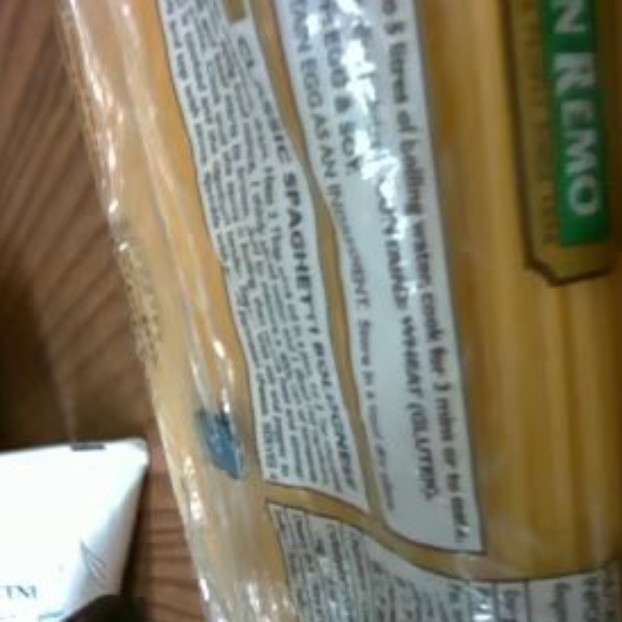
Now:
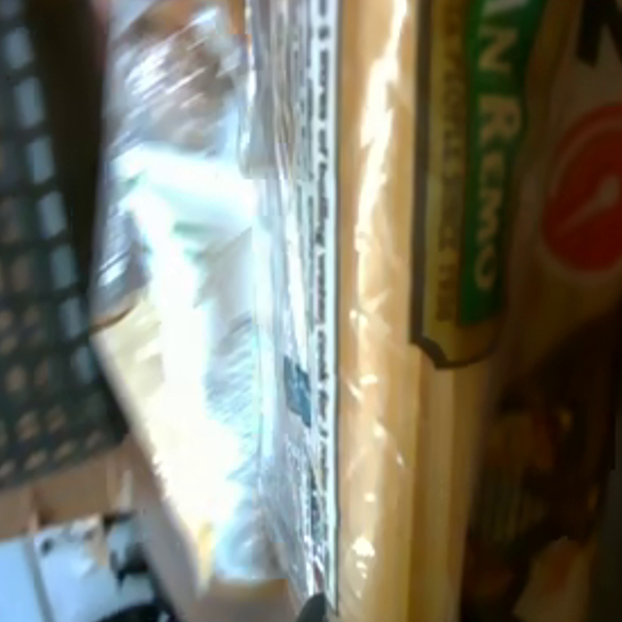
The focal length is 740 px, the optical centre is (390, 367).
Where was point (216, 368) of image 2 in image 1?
out of view
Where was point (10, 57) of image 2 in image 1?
out of view
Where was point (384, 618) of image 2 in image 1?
moved
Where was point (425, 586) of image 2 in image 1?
moved
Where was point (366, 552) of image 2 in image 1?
moved
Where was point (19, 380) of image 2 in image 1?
out of view
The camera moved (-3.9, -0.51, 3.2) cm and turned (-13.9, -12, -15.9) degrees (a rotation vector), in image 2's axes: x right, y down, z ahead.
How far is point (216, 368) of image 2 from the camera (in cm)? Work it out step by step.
Match in image 1: out of view, so can't triangulate
Depth by eye ≈ 18.5 cm
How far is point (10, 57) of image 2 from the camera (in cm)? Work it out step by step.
Match in image 1: out of view, so can't triangulate
Depth by eye ≈ 46.7 cm
